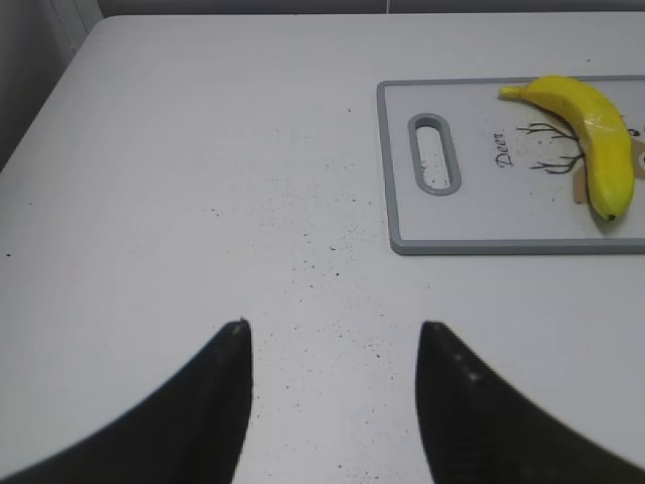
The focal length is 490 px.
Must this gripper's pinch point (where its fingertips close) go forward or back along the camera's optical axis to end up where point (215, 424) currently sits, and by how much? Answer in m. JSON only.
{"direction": "back", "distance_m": 0.033}

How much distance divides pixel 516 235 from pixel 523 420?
0.355 metres

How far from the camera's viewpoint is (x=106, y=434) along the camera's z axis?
72 millimetres

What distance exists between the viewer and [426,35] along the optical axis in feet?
2.002

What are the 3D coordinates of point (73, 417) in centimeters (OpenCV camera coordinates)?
(-16.8, 12.7, 33.1)

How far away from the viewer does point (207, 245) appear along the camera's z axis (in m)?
0.418

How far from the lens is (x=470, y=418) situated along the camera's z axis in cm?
8.3

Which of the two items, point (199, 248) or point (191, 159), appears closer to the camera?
point (199, 248)

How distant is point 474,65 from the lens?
56.9 cm

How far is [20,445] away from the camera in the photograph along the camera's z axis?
32.1cm

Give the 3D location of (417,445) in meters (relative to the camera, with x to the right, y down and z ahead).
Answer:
(0.058, 0.138, 0.315)

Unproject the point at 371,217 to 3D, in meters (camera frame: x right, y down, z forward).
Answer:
(0.040, -0.008, 0.433)

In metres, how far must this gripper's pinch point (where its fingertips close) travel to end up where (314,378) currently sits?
0.236

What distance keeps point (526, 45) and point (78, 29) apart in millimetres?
572

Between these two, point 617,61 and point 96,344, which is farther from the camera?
point 617,61

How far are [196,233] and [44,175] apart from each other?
6.76 inches

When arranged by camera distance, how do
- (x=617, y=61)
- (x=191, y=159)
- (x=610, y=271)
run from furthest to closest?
(x=617, y=61), (x=191, y=159), (x=610, y=271)

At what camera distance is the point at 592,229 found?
1.344 ft

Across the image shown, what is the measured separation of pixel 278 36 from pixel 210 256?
13.20 inches

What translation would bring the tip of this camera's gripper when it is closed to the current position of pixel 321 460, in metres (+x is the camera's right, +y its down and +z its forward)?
(-0.005, 0.113, 0.191)

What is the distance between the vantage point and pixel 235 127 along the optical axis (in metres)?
0.514

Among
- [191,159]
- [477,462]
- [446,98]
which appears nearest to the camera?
[477,462]

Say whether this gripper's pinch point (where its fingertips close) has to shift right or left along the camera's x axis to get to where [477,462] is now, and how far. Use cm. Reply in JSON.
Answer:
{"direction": "right", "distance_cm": 2.2}

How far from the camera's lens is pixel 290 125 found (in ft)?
1.684

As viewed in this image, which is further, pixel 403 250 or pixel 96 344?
pixel 403 250

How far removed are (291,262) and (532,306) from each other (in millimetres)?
189

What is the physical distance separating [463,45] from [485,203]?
0.839 feet
